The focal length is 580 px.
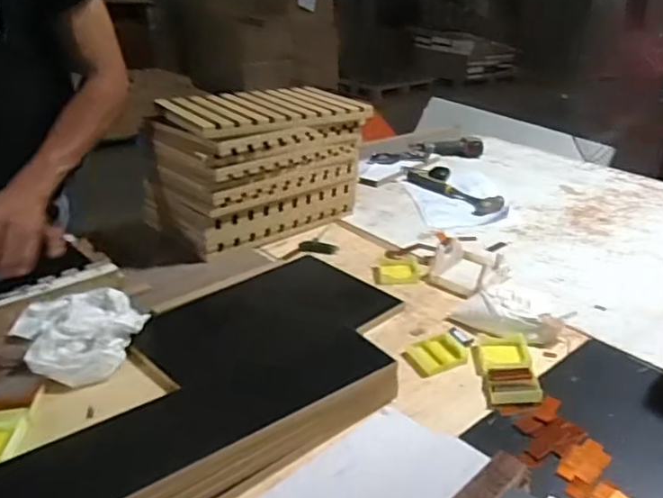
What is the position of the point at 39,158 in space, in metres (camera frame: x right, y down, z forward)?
(-0.426, -0.136, 0.950)

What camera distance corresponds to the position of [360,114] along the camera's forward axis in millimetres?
1114

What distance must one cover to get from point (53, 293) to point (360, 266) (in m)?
0.46

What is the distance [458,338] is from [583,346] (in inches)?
7.04

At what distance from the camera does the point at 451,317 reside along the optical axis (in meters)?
0.86

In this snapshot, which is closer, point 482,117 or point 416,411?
point 416,411

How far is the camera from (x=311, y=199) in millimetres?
1146

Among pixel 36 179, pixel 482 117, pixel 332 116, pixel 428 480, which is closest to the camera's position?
pixel 428 480

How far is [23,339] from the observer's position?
850 mm

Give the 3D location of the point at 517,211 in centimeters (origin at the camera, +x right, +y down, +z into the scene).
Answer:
(41.3, -8.3, 123.2)

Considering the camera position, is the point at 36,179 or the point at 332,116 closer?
the point at 36,179

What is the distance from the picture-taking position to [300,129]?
1051 millimetres

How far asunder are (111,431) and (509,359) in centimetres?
48.2

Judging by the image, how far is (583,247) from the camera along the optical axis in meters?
1.08

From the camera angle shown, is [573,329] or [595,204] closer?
[573,329]

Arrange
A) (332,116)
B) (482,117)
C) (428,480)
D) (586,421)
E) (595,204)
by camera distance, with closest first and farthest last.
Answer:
(428,480), (586,421), (332,116), (595,204), (482,117)

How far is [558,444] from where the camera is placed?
24.62 inches

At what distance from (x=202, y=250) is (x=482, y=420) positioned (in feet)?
1.88

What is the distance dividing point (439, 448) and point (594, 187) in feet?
3.26

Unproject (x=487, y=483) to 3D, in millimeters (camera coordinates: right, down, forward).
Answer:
(145, 216, 528)

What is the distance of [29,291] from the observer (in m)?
0.89

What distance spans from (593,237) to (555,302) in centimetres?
29.8

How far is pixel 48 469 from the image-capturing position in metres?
0.59
